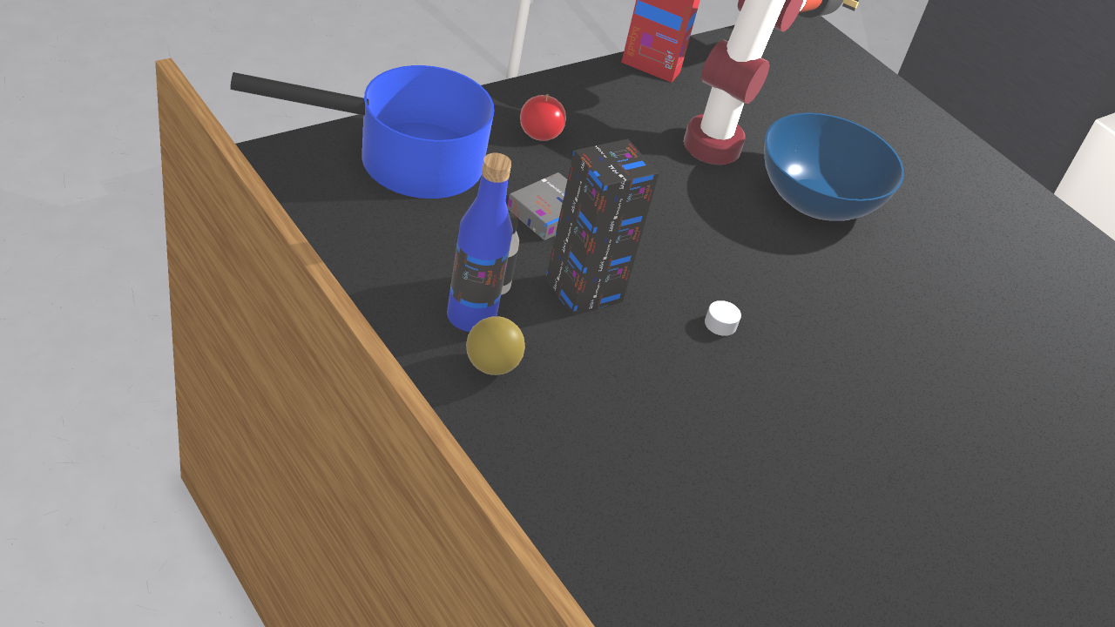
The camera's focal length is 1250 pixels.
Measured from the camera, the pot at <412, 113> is 5.7 feet away.
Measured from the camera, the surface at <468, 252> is 4.6 feet away.
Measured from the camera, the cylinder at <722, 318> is 5.0 feet away.
